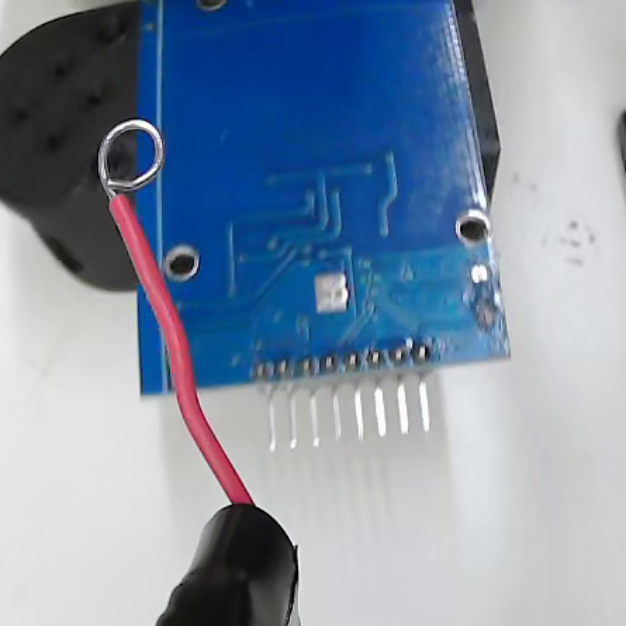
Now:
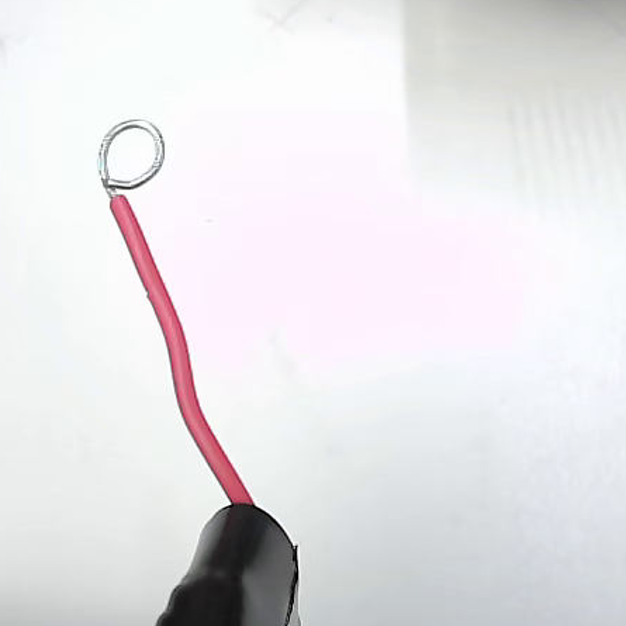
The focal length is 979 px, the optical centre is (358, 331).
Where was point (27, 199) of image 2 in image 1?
out of view
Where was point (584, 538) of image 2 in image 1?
out of view
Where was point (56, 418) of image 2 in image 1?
out of view
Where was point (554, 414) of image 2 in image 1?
out of view
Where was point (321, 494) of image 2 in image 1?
out of view
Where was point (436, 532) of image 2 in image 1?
out of view
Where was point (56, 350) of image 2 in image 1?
out of view
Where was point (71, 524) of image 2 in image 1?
out of view
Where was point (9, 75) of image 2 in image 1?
out of view
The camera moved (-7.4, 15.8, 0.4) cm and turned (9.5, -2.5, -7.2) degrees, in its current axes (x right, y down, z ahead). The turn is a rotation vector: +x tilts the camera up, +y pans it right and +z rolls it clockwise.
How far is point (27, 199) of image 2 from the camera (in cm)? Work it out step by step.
Match in image 1: out of view, so can't triangulate
Depth ≈ 30.7 cm
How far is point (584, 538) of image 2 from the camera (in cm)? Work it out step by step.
Match in image 1: out of view, so can't triangulate
Depth ≈ 24.8 cm
